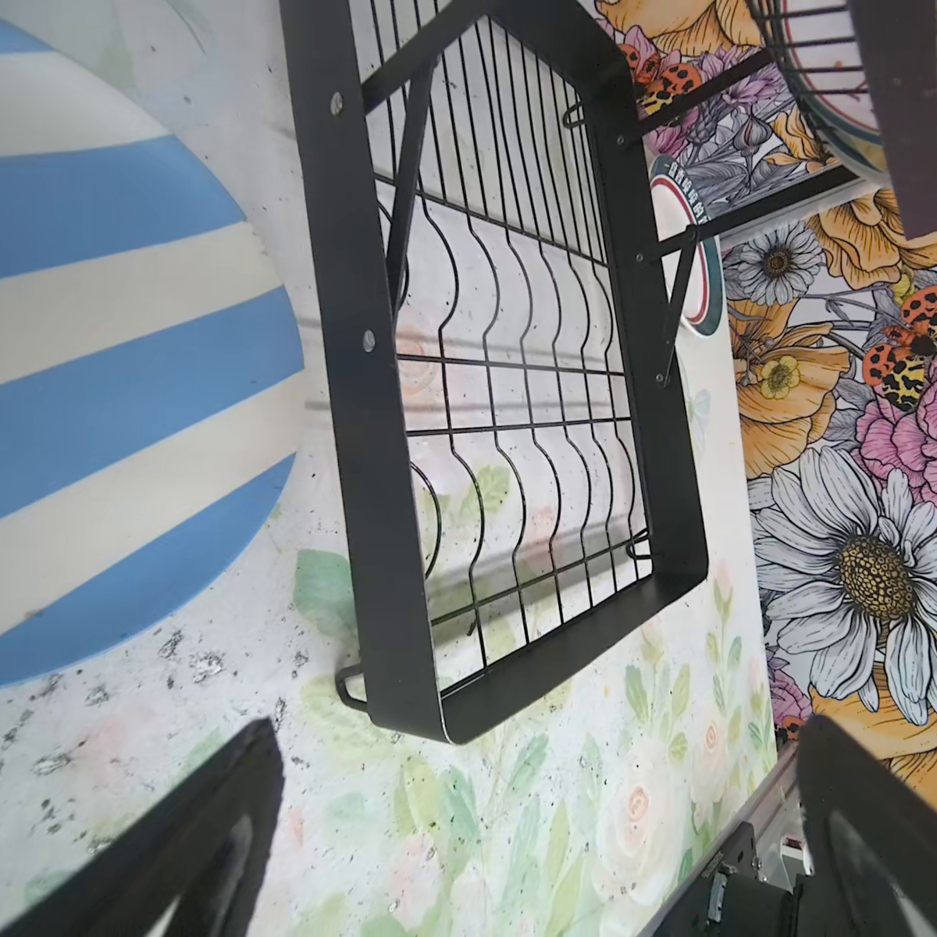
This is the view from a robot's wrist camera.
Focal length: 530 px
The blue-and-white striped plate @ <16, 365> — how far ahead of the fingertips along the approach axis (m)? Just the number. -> 0.107
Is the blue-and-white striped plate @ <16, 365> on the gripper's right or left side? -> left
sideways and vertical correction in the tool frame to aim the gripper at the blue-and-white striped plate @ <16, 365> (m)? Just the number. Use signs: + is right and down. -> (-0.171, -0.034)
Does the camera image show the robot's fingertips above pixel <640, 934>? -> yes
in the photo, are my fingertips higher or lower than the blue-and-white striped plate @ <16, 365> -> lower
